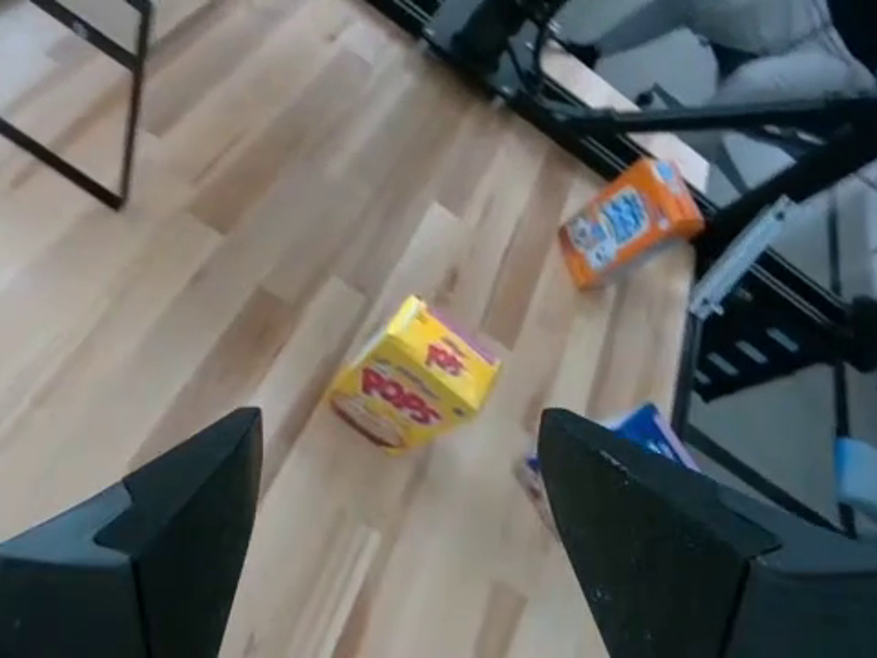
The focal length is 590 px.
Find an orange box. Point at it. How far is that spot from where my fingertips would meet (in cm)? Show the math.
Where the fingertips would meet: pixel (409, 438), depth ~ 11.0 cm
Orange box: pixel (627, 216), depth ~ 55.7 cm
Forward = object depth - fingertip depth = 55.7 - 11.0 = 44.7 cm
Right of the fingertips ~ 24.8 cm
Down from the fingertips ~ -13.1 cm
Total distance = sqrt(forward**2 + right**2 + down**2) = sqrt(44.7**2 + 24.8**2 + (-13.1)**2) = 52.8 cm
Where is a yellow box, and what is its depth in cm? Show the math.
Position in the image: (417, 373)
Edges: (370, 343), (459, 424)
Apparent size = sqrt((459 - 370)**2 + (424 - 343)**2) = 120 px
Real size ~ 7.7 cm
Depth = focal length * real size / apparent size = 590 * 7.7 / 120 = 37.9 cm
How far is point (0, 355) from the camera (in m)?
0.376
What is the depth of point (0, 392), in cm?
36.7
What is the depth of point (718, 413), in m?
1.989
